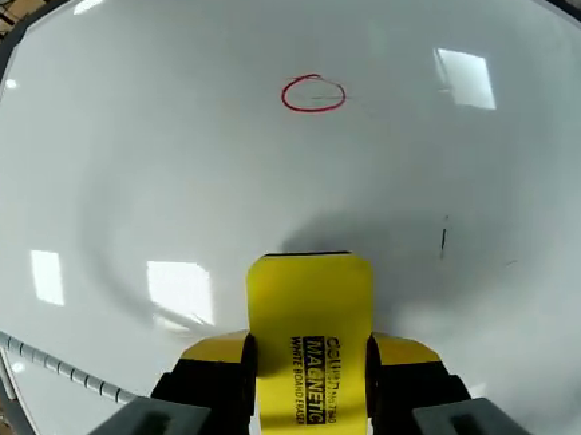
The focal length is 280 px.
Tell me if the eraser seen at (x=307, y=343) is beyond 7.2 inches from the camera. no
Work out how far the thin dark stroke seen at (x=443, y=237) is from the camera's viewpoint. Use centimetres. 14.3 centimetres
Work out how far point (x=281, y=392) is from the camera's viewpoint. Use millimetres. 92 millimetres
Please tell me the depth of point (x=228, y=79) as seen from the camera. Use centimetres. 15.2 centimetres
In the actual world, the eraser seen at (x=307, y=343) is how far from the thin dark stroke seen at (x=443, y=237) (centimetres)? 10.1 centimetres
